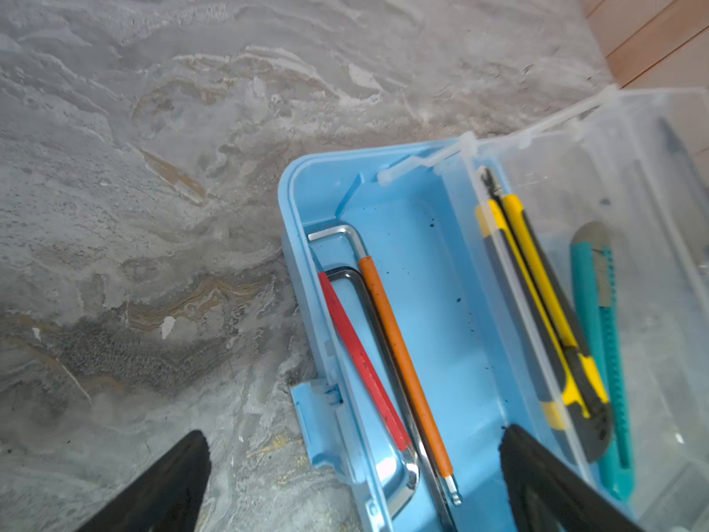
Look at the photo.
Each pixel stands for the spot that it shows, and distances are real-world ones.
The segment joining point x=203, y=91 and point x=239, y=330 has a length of 7 in.
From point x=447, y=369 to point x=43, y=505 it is 10 in.
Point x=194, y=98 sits 9 in from the camera.
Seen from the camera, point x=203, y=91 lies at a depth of 9 in.
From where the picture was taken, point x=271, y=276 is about 8 in away.
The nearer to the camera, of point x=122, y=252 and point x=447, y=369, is point x=122, y=252.
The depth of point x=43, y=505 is 6 in.
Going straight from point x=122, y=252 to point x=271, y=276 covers 4 in.
